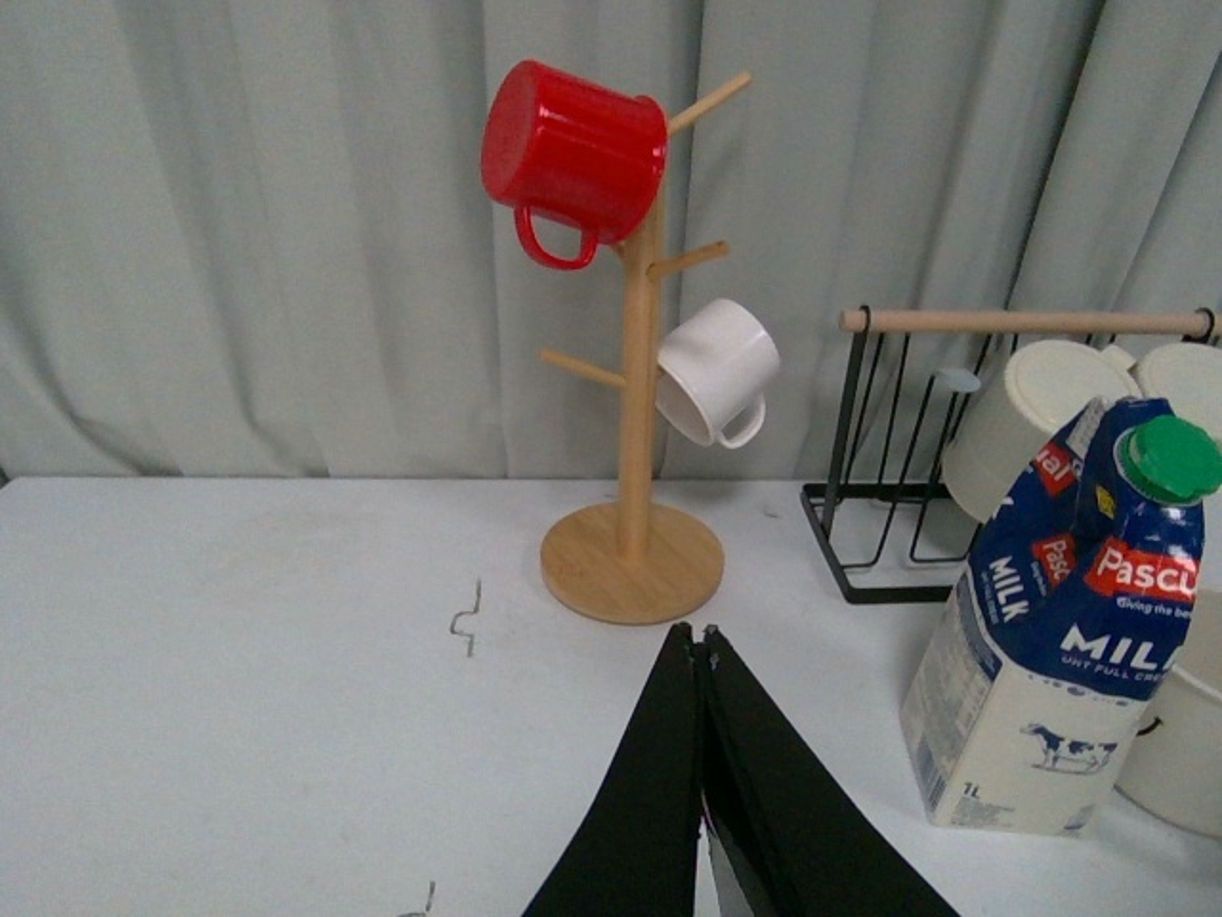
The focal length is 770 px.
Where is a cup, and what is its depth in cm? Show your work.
Location: (718, 362)
Edges: (695, 440), (735, 303)
Size in pixels = √((735 − 695)² + (440 − 303)²) = 143 px
Real size ≈ 9.0 cm
Depth = focal length × real size ÷ size in pixels = 770 × 9.0 ÷ 143 = 48.5 cm
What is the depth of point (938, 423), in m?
0.585
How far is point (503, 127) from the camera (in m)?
0.365
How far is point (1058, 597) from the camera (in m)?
0.284
